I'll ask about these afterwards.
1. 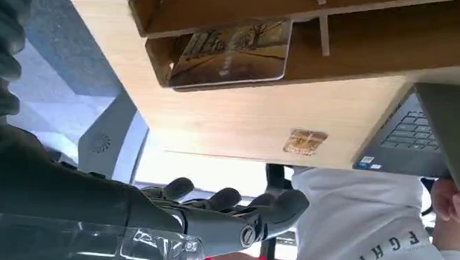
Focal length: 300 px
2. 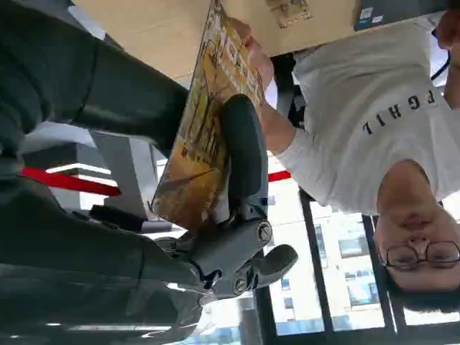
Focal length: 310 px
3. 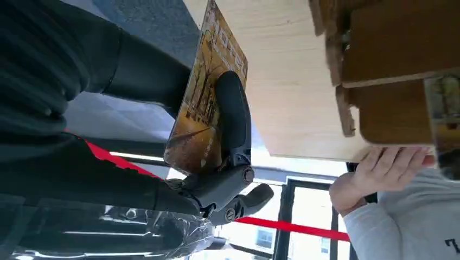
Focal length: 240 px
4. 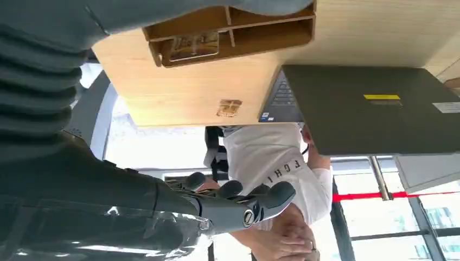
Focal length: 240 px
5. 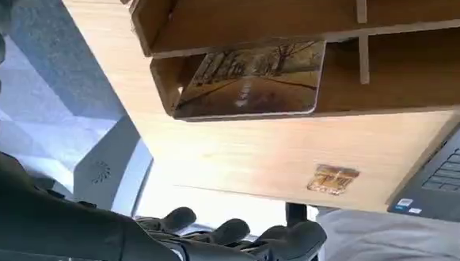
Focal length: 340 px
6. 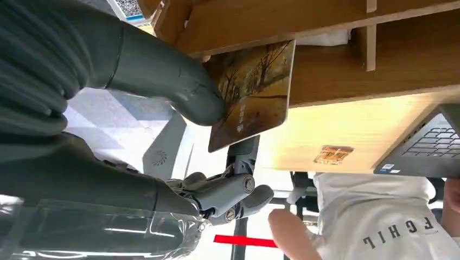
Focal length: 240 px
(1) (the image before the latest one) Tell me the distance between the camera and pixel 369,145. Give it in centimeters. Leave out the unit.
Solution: 41.1
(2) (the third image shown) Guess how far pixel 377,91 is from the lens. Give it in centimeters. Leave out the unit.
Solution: 12.7
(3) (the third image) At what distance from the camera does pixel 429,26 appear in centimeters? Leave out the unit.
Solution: 10.9
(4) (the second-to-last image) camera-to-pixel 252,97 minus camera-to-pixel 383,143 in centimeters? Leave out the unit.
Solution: -27.5
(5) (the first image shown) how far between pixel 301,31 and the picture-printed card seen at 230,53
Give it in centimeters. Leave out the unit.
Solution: 6.0
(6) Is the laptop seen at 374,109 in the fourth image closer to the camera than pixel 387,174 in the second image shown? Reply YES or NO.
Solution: YES
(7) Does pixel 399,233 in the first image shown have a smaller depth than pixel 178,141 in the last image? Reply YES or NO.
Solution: YES
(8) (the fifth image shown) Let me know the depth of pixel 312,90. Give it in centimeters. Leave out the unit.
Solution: 12.1
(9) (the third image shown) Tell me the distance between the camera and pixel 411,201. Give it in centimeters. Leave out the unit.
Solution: 66.7
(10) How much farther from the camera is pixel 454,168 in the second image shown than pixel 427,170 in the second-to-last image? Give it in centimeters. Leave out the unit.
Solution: 24.6
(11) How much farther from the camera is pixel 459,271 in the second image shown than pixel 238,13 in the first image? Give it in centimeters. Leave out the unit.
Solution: 33.9
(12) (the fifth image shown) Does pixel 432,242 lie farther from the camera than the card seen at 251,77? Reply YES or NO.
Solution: YES
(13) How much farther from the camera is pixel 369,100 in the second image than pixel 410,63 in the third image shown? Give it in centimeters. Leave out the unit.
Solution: 60.3
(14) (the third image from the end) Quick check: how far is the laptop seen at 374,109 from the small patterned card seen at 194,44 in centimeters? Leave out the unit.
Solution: 36.4
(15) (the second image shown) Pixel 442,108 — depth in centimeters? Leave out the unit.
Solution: 67.5
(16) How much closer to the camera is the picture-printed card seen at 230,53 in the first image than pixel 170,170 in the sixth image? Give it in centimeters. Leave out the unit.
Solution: 117.0
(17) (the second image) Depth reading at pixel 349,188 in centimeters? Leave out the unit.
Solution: 70.1
